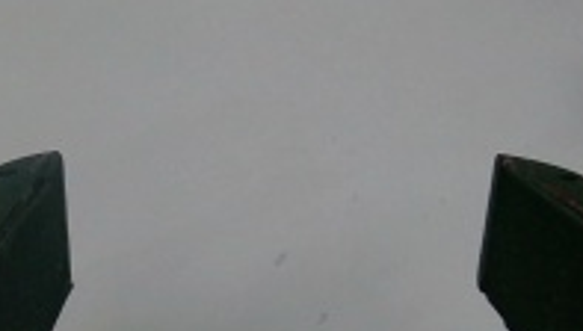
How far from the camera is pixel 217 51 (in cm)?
25.4

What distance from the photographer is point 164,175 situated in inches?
8.29

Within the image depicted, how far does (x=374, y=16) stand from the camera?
11.20 inches

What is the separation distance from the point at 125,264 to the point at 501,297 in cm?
11.8

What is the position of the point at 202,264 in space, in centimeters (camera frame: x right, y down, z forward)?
(-2.7, 3.0, 19.2)

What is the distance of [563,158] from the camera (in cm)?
24.6

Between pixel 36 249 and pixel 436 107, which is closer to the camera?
pixel 36 249

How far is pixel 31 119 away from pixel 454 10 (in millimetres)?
188

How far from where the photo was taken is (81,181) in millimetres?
203

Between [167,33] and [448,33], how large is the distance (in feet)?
0.394

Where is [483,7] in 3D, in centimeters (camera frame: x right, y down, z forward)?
(8.6, -7.1, 30.1)

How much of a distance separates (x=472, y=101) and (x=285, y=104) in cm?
7.3

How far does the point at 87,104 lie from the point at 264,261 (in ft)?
0.286

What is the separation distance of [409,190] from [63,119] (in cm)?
12.2

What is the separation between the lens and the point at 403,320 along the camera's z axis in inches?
7.56

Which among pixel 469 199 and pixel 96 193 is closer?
pixel 96 193

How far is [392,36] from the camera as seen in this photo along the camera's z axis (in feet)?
0.906

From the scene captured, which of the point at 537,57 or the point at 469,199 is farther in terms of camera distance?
the point at 537,57

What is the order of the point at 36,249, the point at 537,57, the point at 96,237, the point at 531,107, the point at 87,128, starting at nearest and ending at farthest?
the point at 36,249 → the point at 96,237 → the point at 87,128 → the point at 531,107 → the point at 537,57

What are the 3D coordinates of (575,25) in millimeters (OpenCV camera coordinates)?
(125, -63, 302)

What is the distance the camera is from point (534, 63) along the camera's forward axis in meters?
0.280

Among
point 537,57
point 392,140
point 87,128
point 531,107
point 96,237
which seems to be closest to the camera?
point 96,237

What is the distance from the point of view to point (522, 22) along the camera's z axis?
11.71 inches
